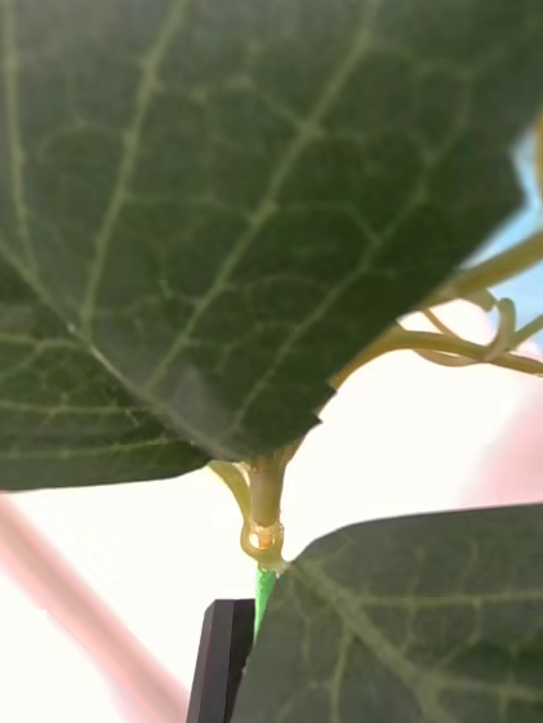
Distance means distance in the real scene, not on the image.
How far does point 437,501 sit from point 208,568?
94mm

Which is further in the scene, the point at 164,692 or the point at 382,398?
the point at 164,692

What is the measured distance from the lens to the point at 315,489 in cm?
19.3

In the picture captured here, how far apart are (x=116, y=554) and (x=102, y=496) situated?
0.026 m

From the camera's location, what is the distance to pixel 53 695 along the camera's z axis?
214 mm

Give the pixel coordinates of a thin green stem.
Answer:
[265, 580]

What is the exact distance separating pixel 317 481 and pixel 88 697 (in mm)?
142

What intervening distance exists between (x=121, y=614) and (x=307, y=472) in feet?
0.328

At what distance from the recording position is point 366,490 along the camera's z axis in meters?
0.191

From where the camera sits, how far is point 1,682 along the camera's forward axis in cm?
21.4

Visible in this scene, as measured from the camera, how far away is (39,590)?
20.9 cm

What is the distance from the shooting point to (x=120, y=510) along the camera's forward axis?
200 mm

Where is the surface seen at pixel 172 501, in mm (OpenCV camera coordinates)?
(-39, 55, 198)

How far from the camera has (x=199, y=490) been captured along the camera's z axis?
0.644 ft

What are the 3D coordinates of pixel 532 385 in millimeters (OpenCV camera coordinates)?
(94, 9, 181)

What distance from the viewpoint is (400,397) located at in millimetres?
184
